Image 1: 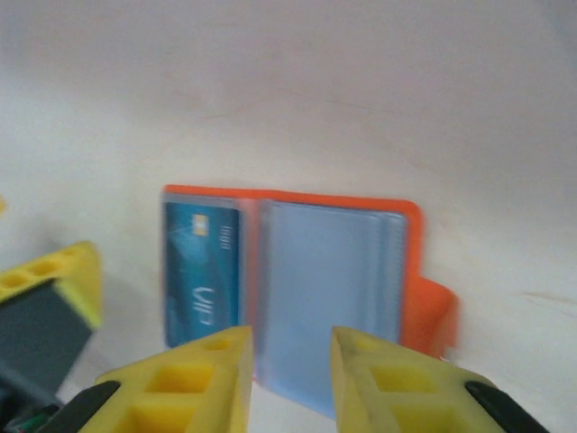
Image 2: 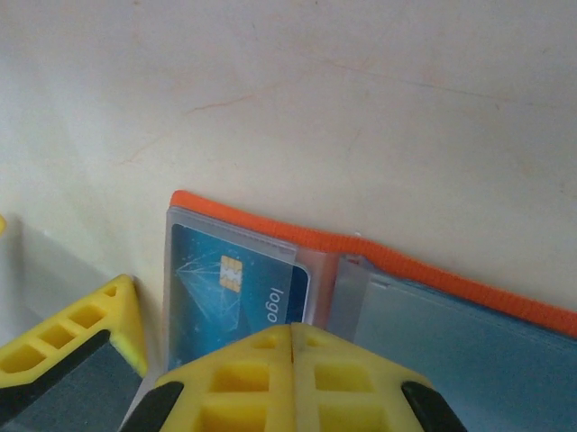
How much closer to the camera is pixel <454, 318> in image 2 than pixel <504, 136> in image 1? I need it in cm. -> 4.0 centimeters
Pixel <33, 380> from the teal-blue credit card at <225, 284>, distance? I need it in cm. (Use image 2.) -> 6.2 centimeters
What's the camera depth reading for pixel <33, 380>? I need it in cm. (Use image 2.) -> 10.3 centimeters
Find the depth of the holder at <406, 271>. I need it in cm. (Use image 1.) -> 14.5 centimeters
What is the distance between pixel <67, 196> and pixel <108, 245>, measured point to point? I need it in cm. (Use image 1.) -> 5.4 centimeters
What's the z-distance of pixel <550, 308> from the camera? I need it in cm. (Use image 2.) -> 8.1 centimeters
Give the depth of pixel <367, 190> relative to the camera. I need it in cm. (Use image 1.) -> 15.4 centimeters
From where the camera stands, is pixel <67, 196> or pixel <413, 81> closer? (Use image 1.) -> pixel <413, 81>
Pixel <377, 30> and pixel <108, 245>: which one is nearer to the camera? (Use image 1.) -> pixel <377, 30>
